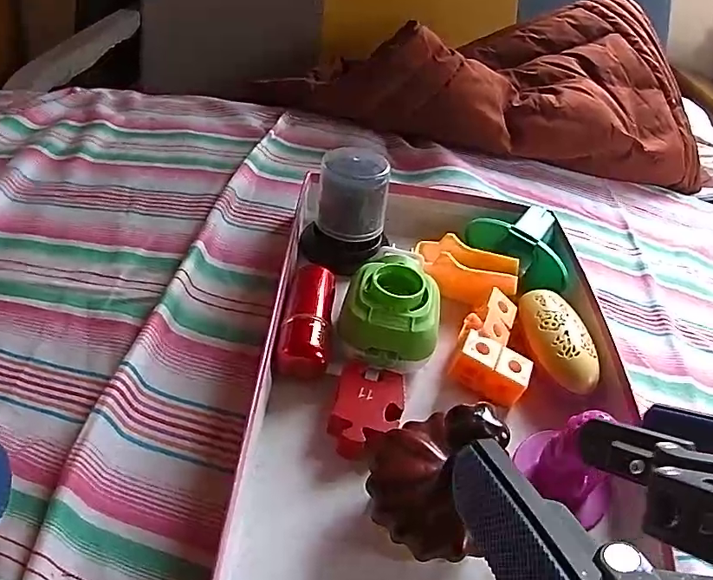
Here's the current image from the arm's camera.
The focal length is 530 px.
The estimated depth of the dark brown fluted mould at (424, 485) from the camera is 7.3 inches.
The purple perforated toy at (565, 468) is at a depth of 8.4 inches.
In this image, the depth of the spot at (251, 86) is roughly 22.3 inches.
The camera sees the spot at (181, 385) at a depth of 9.9 inches.
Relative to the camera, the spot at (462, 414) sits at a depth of 7.1 inches.
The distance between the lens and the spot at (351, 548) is 7.9 inches.
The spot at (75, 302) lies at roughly 11.2 inches from the camera.
